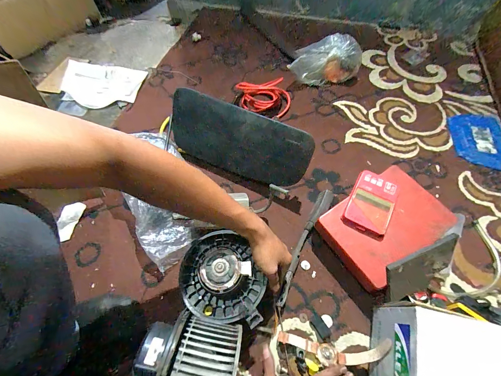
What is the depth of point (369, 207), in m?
0.503
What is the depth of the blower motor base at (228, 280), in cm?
41.8
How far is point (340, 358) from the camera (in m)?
0.413
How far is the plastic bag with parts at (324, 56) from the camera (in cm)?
79.8
